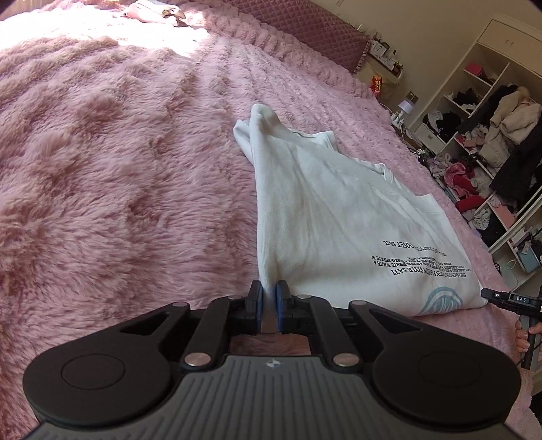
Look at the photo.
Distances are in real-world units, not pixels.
Pixel (161,168) and pixel (167,57) are 36.3 cm apart.
From pixel (375,411) to pixel (408,241) it is 28.8 cm.
Measured in 3D, the distance from pixel (106,53) to pixel (280,111) is 34.6 cm.
Pixel (161,168) is at a depth of 19.3 cm.
The range from the camera to pixel (280,111) is 44.3 cm.
Between pixel (287,299) and pixel (167,57), the greater distance from the camera belongs to pixel (167,57).
